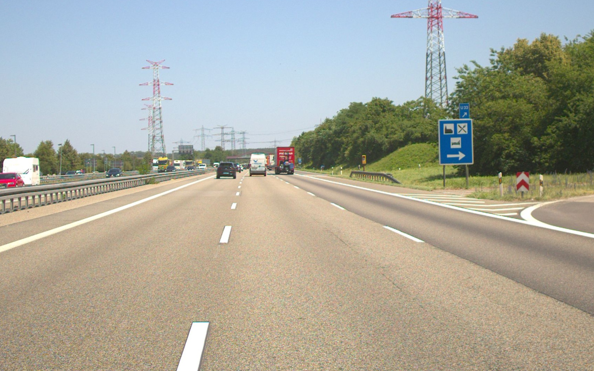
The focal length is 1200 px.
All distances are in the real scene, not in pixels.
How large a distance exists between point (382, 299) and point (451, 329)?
7.86 feet

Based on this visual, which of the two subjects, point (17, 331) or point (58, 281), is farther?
point (58, 281)

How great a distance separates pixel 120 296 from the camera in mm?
13405

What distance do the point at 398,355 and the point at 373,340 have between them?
2.42 ft

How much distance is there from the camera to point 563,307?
12.8 metres

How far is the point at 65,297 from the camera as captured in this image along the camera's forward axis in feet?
43.5

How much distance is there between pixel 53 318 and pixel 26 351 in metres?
2.10

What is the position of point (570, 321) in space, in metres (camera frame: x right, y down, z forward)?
(2.65, 1.31, 11.68)

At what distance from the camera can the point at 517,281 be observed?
50.6ft

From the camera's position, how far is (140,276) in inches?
620

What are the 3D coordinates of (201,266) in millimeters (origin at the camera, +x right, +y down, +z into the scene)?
(-1366, 1155, 17135)

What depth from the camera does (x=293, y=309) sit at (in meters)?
12.5

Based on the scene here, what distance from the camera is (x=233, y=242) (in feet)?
75.0

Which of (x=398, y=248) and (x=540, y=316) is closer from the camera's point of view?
(x=540, y=316)

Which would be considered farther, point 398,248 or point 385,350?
point 398,248

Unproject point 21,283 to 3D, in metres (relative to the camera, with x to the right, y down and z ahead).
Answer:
(-3.37, 1.20, 14.73)

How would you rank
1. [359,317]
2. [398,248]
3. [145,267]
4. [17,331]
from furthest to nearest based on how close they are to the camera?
1. [398,248]
2. [145,267]
3. [359,317]
4. [17,331]

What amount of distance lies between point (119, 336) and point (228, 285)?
4.37m

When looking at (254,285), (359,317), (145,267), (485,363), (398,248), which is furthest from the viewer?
(398,248)

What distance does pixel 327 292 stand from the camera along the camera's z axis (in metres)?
14.1

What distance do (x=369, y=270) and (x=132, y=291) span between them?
4.09m

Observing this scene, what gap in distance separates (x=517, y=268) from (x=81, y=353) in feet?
30.7

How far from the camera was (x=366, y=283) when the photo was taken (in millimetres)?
15032
